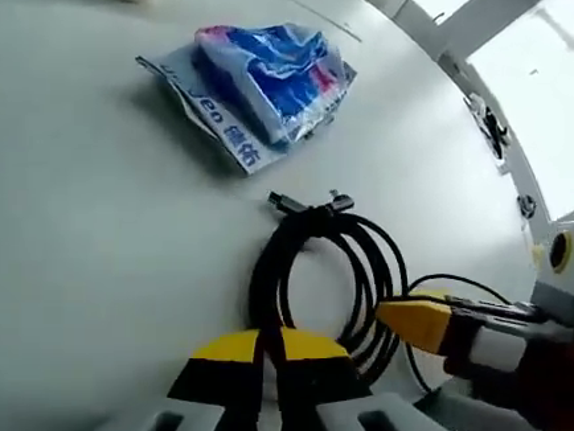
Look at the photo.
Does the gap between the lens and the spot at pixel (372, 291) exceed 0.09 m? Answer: yes
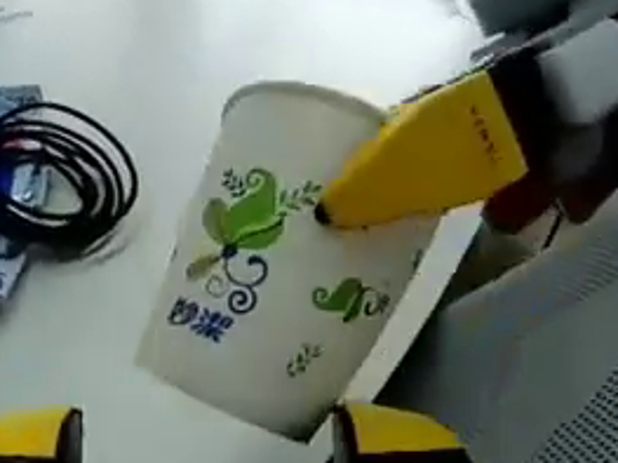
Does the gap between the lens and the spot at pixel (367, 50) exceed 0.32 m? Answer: yes
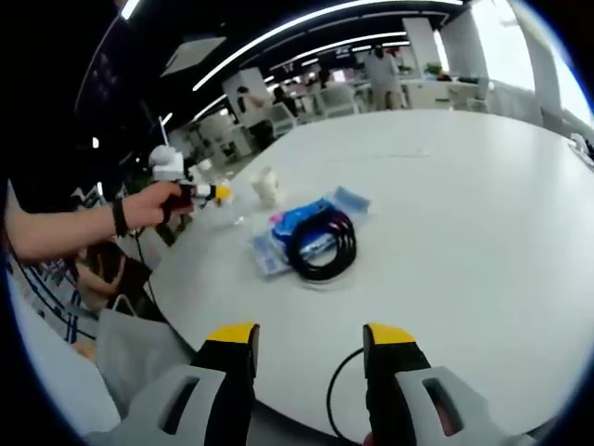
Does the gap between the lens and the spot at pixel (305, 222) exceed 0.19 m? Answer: yes
